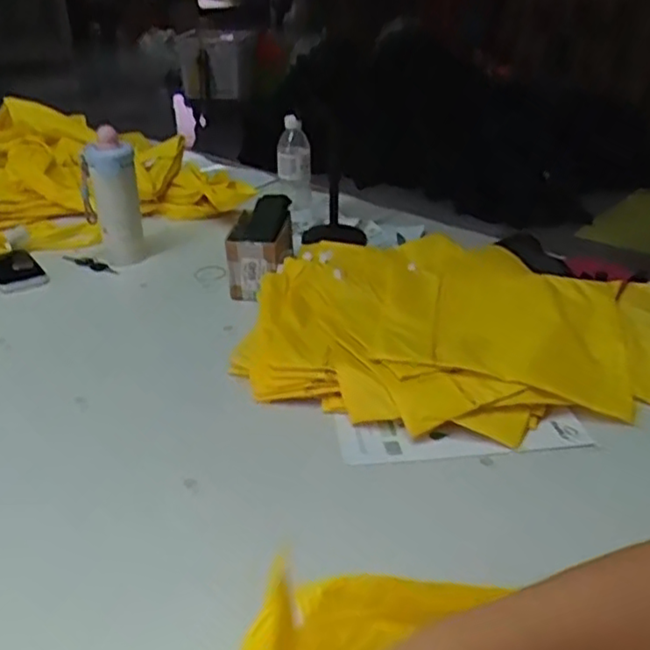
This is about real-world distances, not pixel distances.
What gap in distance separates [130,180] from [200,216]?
0.775 ft

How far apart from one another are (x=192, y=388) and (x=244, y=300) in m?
0.24

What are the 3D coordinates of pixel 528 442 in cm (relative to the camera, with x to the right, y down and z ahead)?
(23.4, 13.5, 76.2)

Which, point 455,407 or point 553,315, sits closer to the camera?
point 455,407

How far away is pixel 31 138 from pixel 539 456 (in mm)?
1411

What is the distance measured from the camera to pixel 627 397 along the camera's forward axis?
84.2cm

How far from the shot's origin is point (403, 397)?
0.78 metres

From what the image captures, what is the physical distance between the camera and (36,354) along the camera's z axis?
37.69 inches

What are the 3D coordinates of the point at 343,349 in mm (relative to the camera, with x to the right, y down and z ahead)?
(25, 32, 872)

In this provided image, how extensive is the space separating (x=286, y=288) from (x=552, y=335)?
38.0 centimetres

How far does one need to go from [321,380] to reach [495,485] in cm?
23.5

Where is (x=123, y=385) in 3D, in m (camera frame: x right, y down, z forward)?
(-0.269, 0.080, 0.887)

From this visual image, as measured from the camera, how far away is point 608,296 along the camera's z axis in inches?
37.71

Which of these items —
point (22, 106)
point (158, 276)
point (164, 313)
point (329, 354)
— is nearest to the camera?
point (329, 354)

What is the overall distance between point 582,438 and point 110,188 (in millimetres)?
844

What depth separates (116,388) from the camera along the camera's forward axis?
0.88 metres

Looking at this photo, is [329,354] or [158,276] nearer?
[329,354]

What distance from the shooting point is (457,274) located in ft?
3.32

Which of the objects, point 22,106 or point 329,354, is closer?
point 329,354

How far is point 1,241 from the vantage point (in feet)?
4.09

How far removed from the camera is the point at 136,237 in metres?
1.19

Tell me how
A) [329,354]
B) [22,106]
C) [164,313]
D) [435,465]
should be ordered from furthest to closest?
[22,106], [164,313], [329,354], [435,465]

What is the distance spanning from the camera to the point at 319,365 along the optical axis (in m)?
0.83
